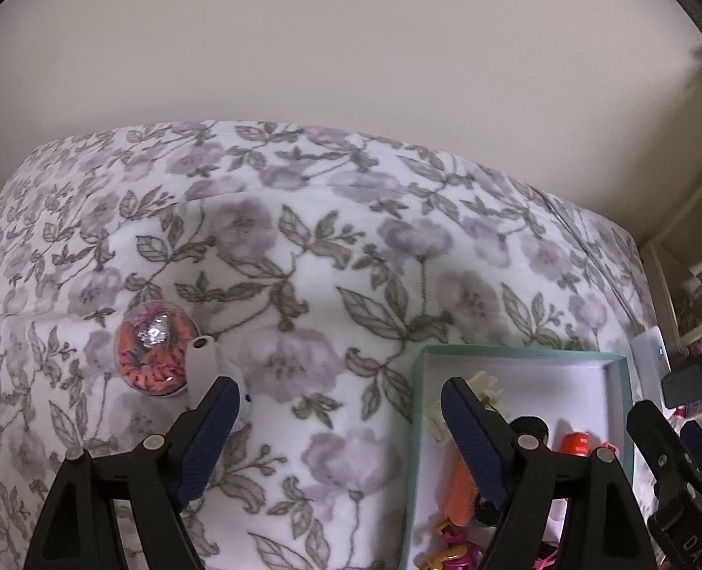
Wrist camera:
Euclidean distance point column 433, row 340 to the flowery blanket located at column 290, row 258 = 5.2 in
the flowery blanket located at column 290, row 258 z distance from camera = 9.7 in
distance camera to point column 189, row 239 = 9.8 in
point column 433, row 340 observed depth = 8.8 in
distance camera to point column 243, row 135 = 13.1 in
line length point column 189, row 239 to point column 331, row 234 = 5.2 in
